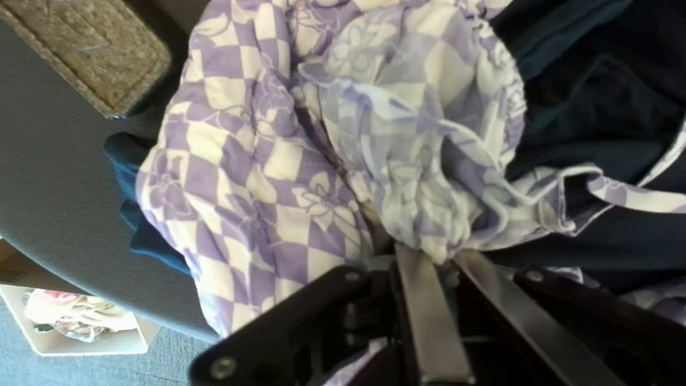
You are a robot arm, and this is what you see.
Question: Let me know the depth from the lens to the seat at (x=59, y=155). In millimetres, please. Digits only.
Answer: 239

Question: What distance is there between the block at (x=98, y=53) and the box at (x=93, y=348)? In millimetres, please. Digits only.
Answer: 1478

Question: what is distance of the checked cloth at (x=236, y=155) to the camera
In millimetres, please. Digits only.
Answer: 156

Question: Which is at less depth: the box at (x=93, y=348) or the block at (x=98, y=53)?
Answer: block

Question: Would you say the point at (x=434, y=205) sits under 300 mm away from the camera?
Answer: yes

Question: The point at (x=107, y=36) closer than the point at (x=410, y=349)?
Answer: no

